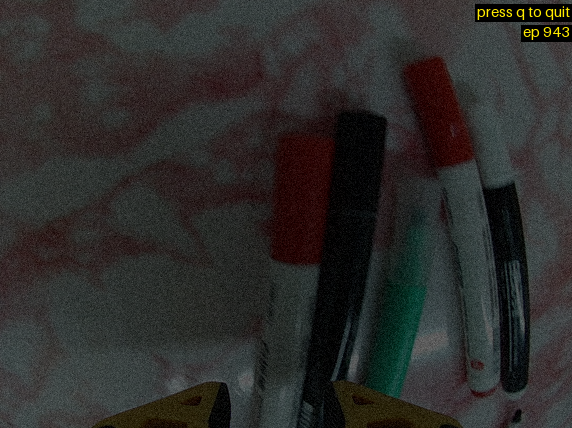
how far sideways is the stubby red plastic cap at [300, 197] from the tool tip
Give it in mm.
right 13 millimetres
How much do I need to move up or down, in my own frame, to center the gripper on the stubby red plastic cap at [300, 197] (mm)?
up 43 millimetres
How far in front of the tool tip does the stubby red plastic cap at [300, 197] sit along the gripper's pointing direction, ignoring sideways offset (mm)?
about 31 millimetres
